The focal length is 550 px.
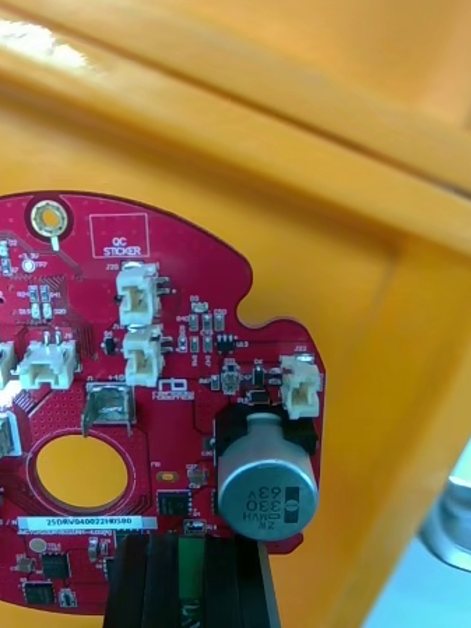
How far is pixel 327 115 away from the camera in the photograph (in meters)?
0.153

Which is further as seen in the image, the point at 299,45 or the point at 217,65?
the point at 299,45

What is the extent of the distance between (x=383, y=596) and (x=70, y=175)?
0.261 meters

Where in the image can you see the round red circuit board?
(67, 390)

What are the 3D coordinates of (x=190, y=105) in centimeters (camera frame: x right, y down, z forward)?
(-1.2, -5.7, 14.7)

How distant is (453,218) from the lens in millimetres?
166

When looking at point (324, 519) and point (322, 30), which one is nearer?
point (322, 30)

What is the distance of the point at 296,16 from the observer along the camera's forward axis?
20.2 centimetres

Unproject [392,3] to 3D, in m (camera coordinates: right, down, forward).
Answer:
(0.059, -0.117, 0.206)

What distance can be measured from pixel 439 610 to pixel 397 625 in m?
0.024

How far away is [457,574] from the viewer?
0.299 meters

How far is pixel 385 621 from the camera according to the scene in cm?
30.2

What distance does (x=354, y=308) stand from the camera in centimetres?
23.9

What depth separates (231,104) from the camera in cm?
14.9

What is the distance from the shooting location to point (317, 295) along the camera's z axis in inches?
9.26

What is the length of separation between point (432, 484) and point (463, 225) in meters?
0.089

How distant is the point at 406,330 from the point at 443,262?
3.5 centimetres

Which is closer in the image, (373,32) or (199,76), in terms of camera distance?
(199,76)
